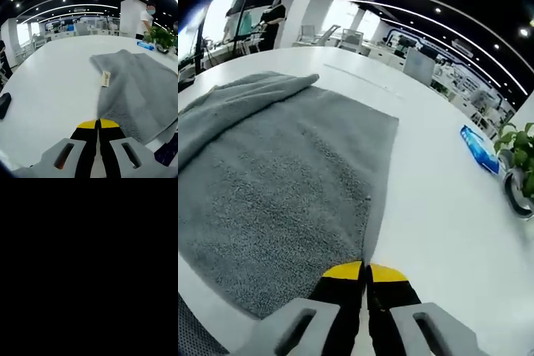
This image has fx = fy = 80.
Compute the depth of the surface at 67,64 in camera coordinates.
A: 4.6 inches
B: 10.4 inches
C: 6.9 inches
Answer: B
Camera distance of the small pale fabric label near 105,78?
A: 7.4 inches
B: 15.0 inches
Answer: A
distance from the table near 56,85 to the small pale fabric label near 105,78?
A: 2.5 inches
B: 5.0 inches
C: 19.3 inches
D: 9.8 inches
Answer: B
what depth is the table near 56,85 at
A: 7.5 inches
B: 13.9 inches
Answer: A
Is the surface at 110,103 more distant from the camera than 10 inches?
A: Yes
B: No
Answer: B
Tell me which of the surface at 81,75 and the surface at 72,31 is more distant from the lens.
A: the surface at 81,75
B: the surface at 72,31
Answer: B
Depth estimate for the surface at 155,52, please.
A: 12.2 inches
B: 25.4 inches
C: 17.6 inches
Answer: C
